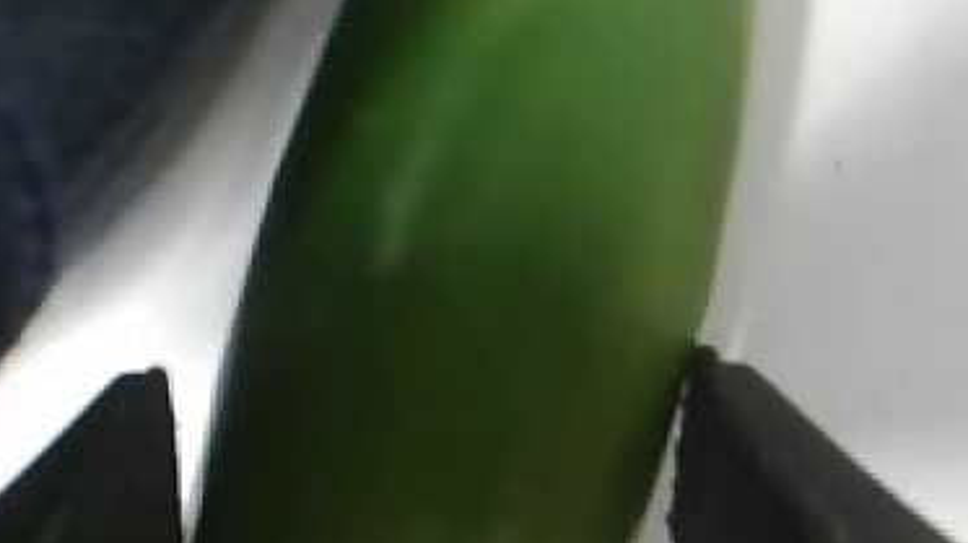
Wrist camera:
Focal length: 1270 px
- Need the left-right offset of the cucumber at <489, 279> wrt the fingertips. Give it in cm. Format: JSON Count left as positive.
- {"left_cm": -0.5}
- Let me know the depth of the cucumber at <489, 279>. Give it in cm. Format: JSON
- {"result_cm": 11.2}
